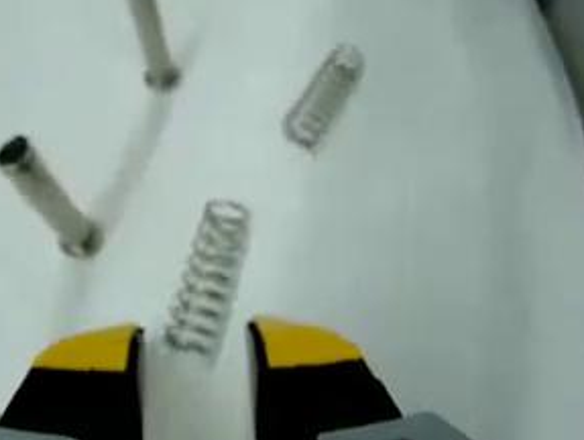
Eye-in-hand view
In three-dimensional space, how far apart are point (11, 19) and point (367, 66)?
21.5 centimetres
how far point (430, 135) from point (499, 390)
10.7 centimetres
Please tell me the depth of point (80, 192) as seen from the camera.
15.6 centimetres
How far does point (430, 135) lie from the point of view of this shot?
17.9 centimetres
